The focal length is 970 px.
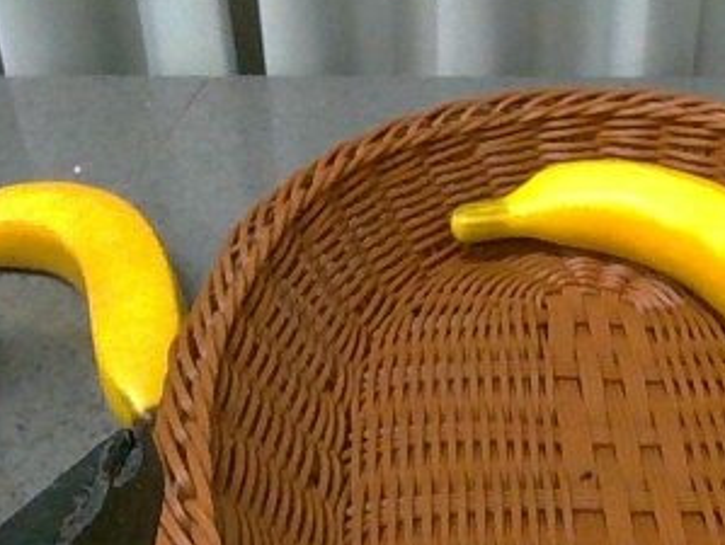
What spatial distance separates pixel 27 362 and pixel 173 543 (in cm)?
18.7

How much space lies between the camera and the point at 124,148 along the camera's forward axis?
0.54 m

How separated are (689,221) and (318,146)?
0.24 m

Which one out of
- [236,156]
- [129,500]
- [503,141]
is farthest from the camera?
[236,156]

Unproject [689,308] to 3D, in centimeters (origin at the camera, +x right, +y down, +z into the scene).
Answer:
(12.5, 1.4, 36.2)

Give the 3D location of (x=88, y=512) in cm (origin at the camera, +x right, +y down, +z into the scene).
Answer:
(-2.3, 2.0, 8.6)

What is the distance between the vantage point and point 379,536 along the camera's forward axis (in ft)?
0.93

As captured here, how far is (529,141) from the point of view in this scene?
0.41 meters

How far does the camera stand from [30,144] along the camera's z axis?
1.825 feet

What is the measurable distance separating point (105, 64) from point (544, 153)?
385 millimetres

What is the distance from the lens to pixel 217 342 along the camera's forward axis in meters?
0.28

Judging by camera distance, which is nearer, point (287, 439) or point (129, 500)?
point (129, 500)

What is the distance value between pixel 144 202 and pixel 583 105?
22.2 centimetres

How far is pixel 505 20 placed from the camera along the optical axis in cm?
62.0

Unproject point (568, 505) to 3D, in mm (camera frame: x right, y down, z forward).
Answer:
(62, 69, 287)

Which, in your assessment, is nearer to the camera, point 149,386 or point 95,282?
point 149,386

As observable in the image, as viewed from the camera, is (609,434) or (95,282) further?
(95,282)

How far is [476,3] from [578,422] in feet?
1.19

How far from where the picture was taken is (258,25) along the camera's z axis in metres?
0.64

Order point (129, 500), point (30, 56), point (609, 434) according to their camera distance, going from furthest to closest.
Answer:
1. point (30, 56)
2. point (609, 434)
3. point (129, 500)

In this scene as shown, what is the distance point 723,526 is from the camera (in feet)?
0.91

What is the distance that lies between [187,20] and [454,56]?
0.17 meters

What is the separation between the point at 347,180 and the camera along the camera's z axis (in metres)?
0.37
